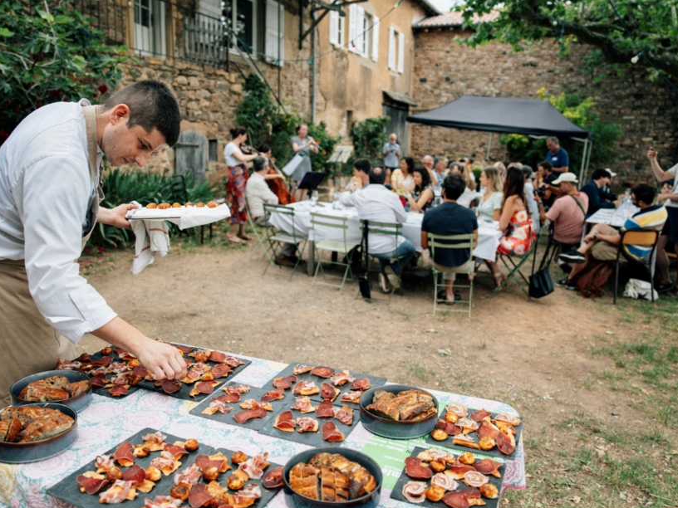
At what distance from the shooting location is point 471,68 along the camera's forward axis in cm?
2158

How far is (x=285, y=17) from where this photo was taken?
544 inches

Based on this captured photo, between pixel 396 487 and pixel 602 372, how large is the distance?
3.92m

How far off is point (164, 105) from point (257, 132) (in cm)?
1101

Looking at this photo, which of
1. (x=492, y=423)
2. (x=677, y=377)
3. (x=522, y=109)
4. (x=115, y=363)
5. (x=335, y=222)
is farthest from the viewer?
(x=522, y=109)

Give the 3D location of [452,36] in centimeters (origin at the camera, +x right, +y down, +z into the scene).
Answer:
(450, -867, 2202)

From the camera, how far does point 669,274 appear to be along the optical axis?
806cm

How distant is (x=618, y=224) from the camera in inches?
287

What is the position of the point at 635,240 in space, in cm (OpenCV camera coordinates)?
(345, -16, 651)

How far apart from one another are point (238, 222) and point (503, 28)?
7425 mm

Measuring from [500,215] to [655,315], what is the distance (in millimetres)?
2045

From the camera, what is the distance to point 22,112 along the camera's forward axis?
6991mm

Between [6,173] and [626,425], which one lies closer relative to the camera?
[6,173]

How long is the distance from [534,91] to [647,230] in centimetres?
1563

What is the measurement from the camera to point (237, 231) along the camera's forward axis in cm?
979

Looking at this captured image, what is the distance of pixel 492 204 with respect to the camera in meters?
7.10

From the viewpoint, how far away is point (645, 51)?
33.3ft

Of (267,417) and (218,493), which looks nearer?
(218,493)

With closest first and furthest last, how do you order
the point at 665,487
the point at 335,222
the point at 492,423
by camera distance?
the point at 492,423 → the point at 665,487 → the point at 335,222

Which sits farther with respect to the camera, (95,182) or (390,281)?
(390,281)

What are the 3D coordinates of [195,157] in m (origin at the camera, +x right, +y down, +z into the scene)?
(-2.92, -1.97, 11.12)

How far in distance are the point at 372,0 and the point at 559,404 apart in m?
17.1

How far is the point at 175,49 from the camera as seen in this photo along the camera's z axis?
413 inches
